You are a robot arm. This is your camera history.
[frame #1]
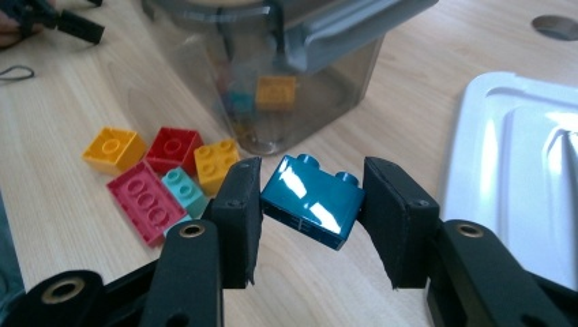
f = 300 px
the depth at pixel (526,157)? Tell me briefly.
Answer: Roughly 21.3cm from the viewpoint.
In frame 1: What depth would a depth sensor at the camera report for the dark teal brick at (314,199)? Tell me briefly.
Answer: Close to 9.4cm.
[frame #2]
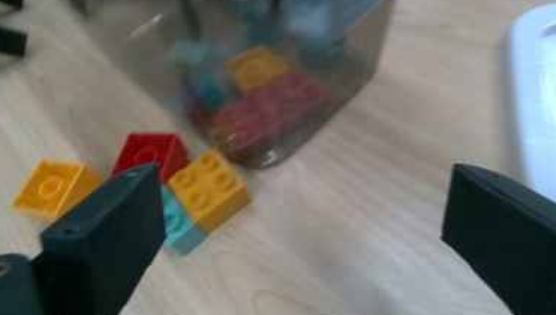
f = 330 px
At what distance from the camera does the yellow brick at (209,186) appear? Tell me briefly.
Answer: Depth: 16.7cm.
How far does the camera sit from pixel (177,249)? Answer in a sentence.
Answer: It's 16.1cm away.
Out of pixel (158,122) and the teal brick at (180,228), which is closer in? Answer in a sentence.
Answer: That would be the teal brick at (180,228).
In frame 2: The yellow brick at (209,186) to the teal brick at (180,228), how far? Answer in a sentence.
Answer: I'd say 2.5cm.
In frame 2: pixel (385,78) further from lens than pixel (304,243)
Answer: Yes.
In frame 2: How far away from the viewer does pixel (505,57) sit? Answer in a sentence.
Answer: I'd say 20.7cm.
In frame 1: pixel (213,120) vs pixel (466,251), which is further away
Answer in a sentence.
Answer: My answer is pixel (213,120).
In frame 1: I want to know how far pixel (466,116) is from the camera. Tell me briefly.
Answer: 23.5cm.
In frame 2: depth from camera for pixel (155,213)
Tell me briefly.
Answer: Around 8.7cm.
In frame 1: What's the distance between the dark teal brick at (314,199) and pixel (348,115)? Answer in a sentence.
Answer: I get 17.7cm.
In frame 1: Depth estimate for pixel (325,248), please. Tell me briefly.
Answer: 19.1cm from the camera.
